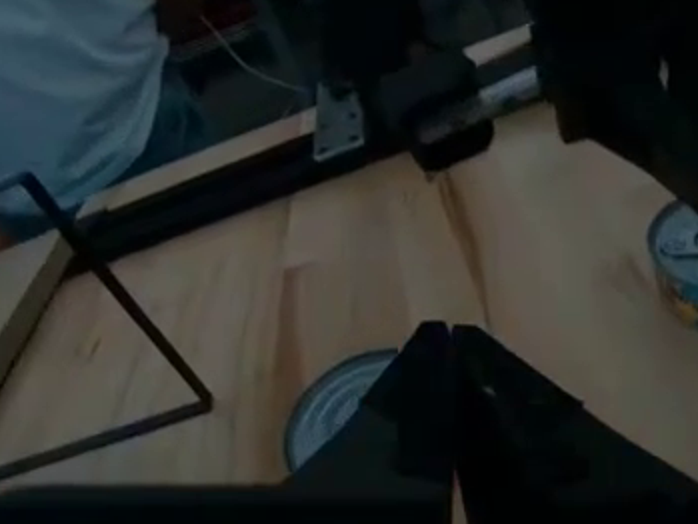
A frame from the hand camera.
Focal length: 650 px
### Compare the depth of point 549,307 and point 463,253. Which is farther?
point 463,253

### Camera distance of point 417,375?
8.4 cm

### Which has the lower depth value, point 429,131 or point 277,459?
point 429,131

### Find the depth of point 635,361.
31.3 cm

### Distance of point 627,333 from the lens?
32.8 cm

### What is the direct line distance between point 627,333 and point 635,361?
2.0 cm

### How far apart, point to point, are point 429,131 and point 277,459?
21.3 cm

